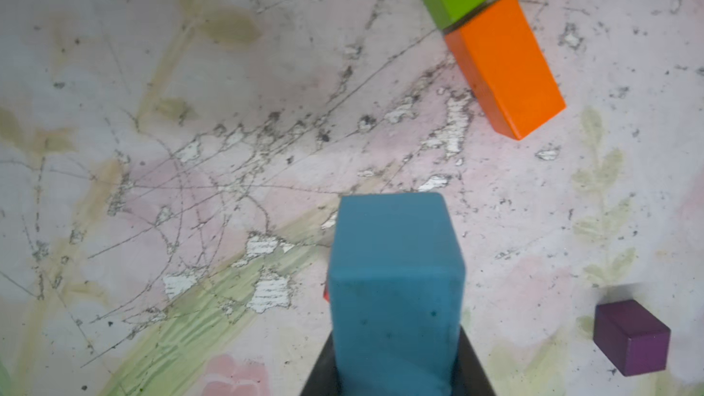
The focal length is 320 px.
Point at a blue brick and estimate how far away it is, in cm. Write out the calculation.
Position in the image: (394, 260)
Edges: (332, 318), (459, 310)
Size in the image = √((459 − 332)² + (318 − 310)²) = 127 px
Physical size ≈ 2.8 cm
Depth = focal length × physical size / size in the image = 320 × 2.8 / 127 = 7.1 cm
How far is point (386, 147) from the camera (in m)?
0.186
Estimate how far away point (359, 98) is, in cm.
17.9
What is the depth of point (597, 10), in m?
0.182
